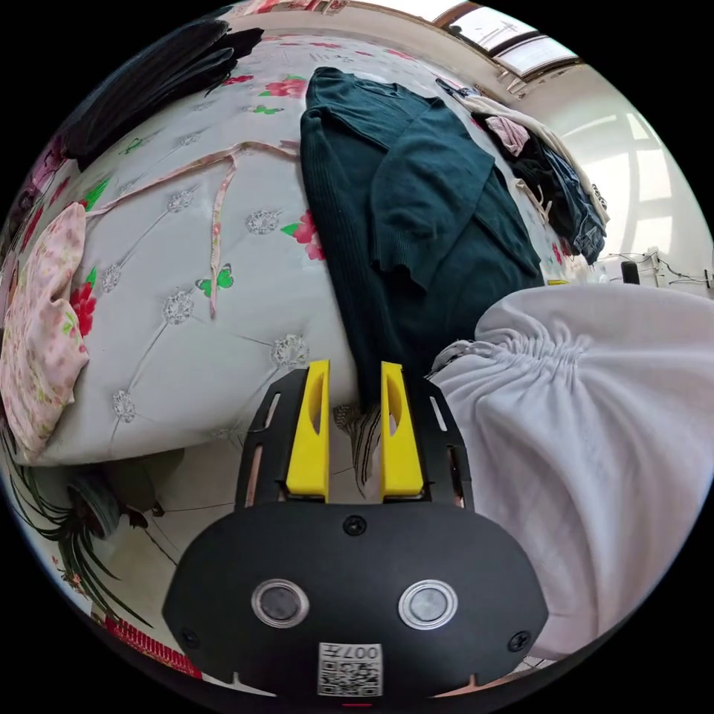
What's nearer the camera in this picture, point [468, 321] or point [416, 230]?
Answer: Point [416, 230]
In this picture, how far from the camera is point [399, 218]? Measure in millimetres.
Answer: 221 mm
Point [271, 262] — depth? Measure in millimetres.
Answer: 189 mm
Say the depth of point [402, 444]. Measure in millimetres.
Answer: 75 mm
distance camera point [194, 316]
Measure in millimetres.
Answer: 161 mm
